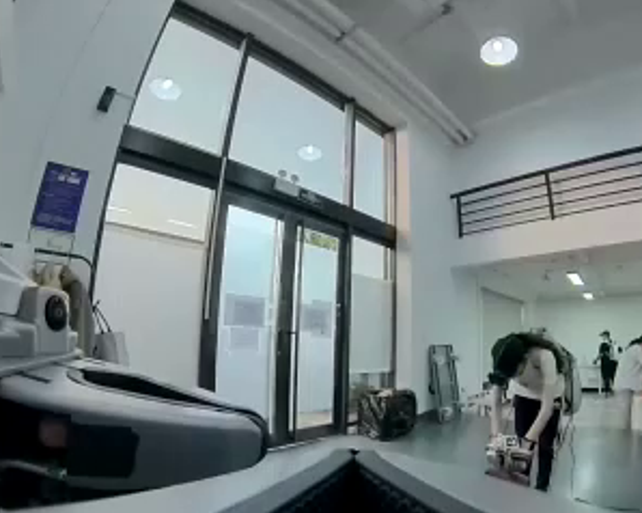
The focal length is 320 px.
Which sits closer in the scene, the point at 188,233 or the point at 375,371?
the point at 188,233

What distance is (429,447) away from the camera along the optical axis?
2958 mm

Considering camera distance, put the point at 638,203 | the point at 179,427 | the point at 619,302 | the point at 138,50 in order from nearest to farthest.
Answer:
the point at 179,427
the point at 138,50
the point at 638,203
the point at 619,302

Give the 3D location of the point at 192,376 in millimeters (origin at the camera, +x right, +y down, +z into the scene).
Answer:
(-1127, 1008, 2627)

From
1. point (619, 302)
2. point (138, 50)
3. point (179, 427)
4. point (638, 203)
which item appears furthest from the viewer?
point (619, 302)

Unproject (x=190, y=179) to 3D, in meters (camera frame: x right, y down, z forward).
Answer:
(-1.193, -0.710, 2.920)

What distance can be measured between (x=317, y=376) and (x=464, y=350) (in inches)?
113.48

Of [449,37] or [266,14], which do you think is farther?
[449,37]

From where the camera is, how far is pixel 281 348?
3.225 meters

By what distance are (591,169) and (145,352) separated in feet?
19.099

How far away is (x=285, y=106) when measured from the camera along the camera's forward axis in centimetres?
376.9

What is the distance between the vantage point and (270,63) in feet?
12.139

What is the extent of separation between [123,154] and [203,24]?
182.0 centimetres

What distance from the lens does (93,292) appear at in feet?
7.440

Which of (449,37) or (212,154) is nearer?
(212,154)

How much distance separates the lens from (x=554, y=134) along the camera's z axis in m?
4.254

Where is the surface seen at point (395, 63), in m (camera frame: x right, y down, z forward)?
(0.935, -2.597, 4.014)

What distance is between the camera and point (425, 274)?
4.553m

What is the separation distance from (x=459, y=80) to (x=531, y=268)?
11.251 feet

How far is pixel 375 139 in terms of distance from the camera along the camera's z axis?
4869 mm

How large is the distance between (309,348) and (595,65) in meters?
5.737

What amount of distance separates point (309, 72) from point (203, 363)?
366.9 cm

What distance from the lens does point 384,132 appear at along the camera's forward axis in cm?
500.6
